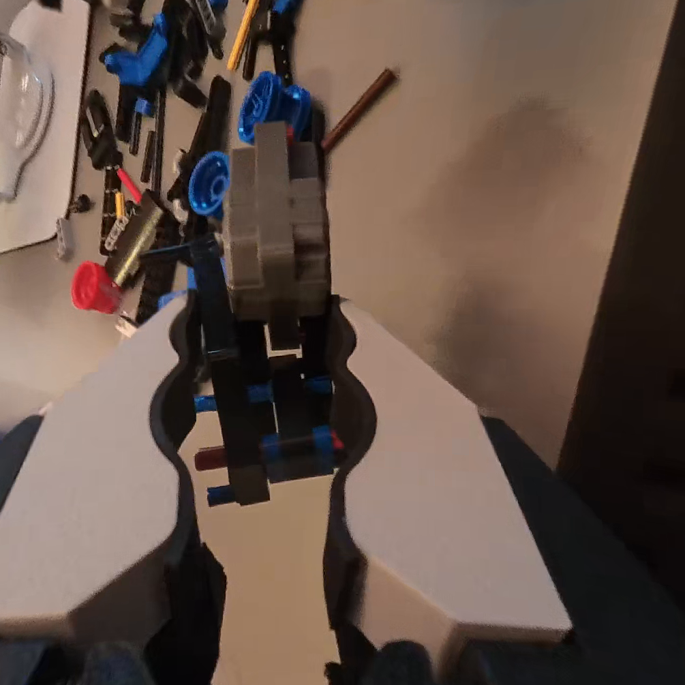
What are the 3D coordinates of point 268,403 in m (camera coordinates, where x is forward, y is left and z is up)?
(0.132, 0.020, -0.015)

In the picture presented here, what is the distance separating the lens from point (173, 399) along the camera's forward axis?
0.319 feet

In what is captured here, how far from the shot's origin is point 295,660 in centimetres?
22.0

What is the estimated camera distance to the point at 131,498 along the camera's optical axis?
0.240 ft

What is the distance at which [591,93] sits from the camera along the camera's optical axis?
0.185 meters

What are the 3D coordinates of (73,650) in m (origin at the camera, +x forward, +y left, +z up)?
(0.058, 0.031, -0.035)

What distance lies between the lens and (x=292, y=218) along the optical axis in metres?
0.124

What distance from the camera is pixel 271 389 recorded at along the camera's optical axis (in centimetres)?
13.1

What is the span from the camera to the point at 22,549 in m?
0.064

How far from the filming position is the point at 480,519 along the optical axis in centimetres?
7.8

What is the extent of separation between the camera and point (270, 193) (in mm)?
125

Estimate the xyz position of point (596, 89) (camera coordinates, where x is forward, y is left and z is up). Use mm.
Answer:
(185, -74, 77)
